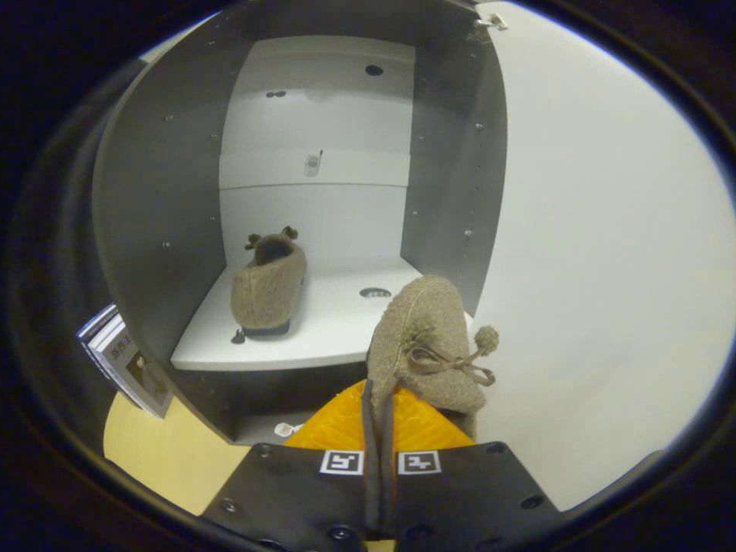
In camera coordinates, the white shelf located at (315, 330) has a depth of 26.0 centimetres.
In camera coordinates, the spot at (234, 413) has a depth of 30.0 centimetres.
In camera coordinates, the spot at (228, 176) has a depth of 36.5 centimetres.
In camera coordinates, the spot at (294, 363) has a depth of 21.3 centimetres.
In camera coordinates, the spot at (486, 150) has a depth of 23.7 centimetres.
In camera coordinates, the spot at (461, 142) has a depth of 27.8 centimetres.
